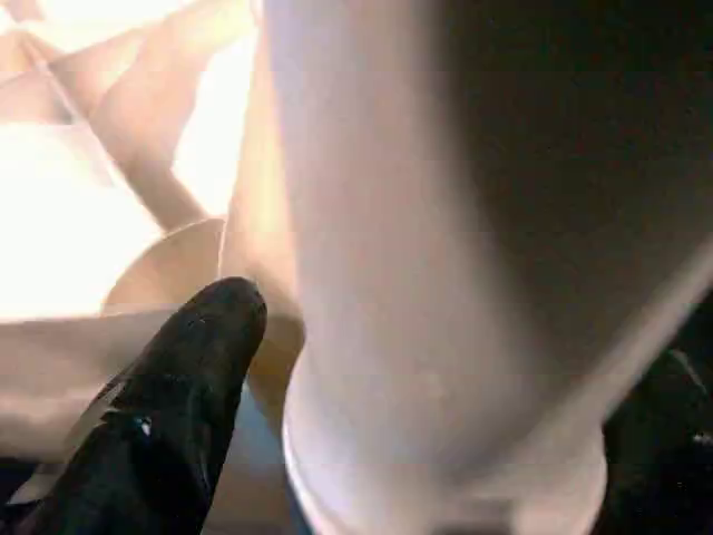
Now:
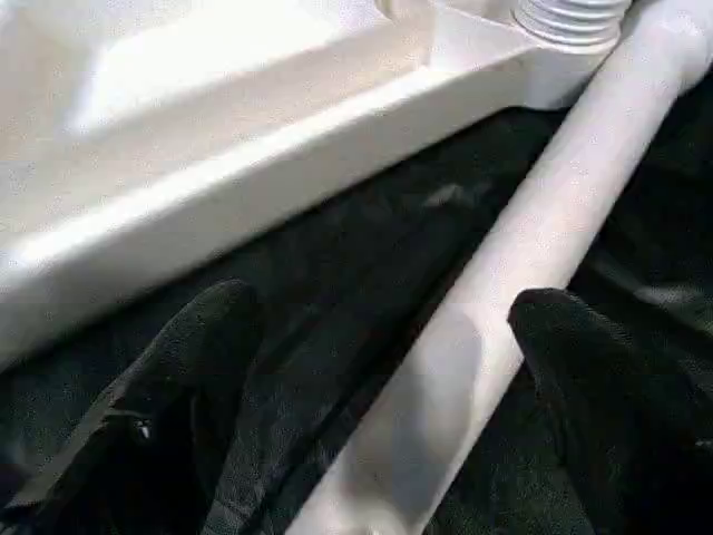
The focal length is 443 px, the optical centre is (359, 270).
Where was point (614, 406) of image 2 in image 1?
on the gripper
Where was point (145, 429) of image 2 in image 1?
on the gripper
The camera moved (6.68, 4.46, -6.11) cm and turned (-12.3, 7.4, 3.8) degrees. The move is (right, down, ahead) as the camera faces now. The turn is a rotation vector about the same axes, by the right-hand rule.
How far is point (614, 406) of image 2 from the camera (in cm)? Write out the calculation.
Match in image 1: it moves with the camera, so can't triangulate
Estimated depth ~ 6.9 cm
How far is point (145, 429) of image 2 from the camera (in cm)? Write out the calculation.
Match in image 1: it moves with the camera, so can't triangulate
Estimated depth ~ 6.4 cm
